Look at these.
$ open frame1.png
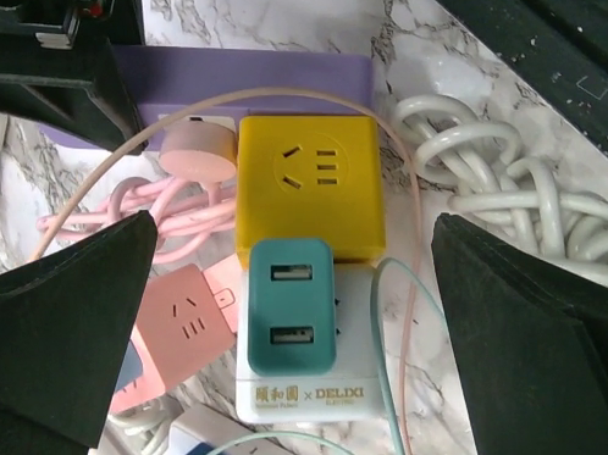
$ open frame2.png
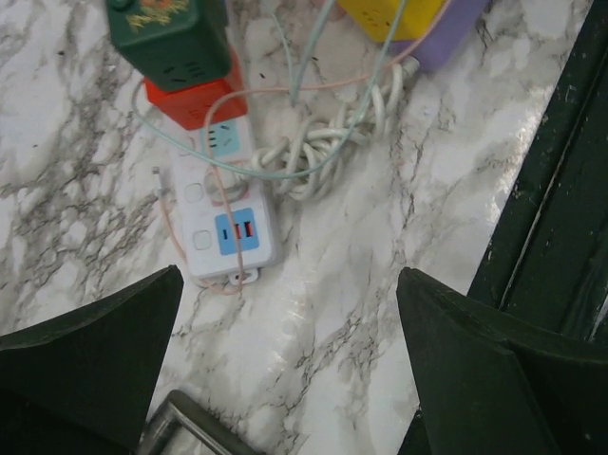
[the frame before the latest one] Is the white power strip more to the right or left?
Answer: Left.
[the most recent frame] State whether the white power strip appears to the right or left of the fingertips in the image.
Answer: Left.
